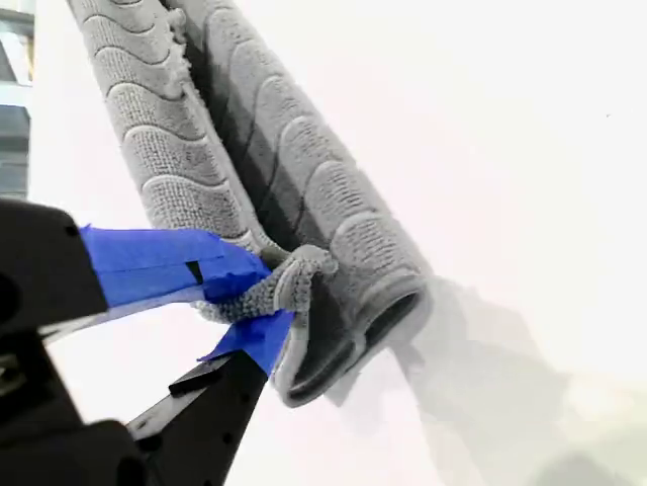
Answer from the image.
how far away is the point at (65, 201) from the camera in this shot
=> 43.0 cm
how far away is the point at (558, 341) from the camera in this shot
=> 12.9 cm
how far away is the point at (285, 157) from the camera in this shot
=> 17.3 cm
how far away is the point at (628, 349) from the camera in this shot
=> 11.7 cm
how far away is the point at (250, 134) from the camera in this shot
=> 18.8 cm
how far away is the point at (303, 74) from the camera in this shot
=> 18.3 cm
